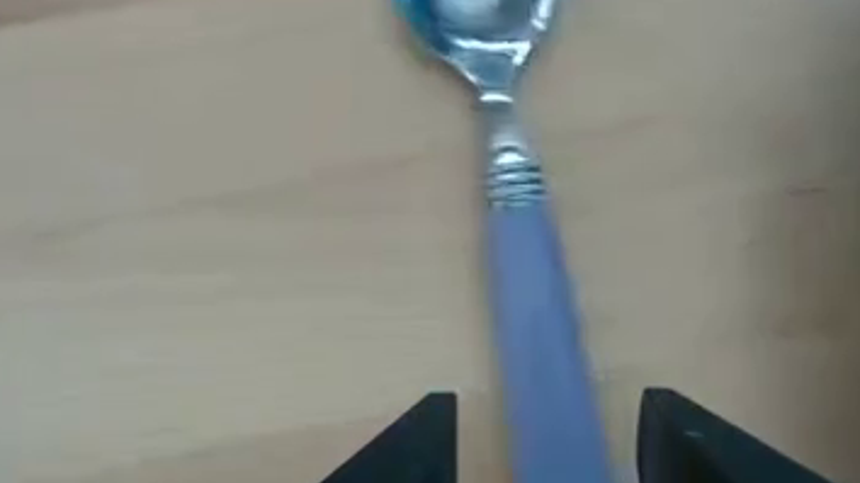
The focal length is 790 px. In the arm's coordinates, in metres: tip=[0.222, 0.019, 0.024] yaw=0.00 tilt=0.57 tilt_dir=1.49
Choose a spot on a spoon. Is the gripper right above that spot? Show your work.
Spoon: at (508, 207)
Spot straight below the gripper: (502, 434)
Error right in the picture: about 0.001 m
Error up in the picture: about 0.044 m
Picture right, in the arm's axes = (cos(yaw), sin(yaw)) = (cos(0.00), sin(0.00)) = (1.000, 0.000)
Picture up, in the arm's axes = (-sin(yaw), cos(yaw)) = (0.000, 1.000)
Move = error right * picture right + error up * picture up = 0.001 * (1.000, 0.000) + 0.044 * (0.000, 1.000) = (0.001, 0.044) m
Target = tip + move = (0.222, 0.019) + (0.001, 0.044) = (0.223, 0.063) m
Length of the move = sqrt(0.001^2 + 0.044^2) = 0.044 m
Lined up (within 0.02 m)? 0.044 >= 0.02, so no
